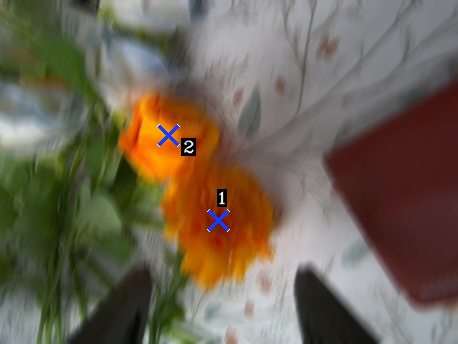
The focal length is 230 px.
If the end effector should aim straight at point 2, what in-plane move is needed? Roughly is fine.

left by 35mm; up by 32mm

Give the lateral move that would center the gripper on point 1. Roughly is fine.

left by 4mm

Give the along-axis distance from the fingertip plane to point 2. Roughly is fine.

65mm

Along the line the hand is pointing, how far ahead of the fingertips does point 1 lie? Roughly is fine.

36mm

